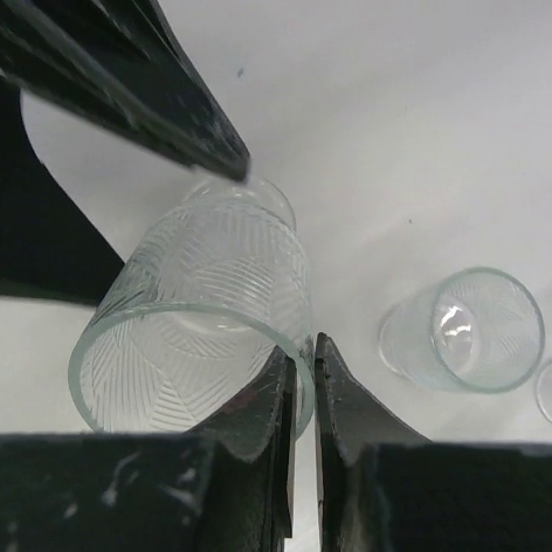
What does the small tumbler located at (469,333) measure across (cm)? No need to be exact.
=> approx. 6 cm
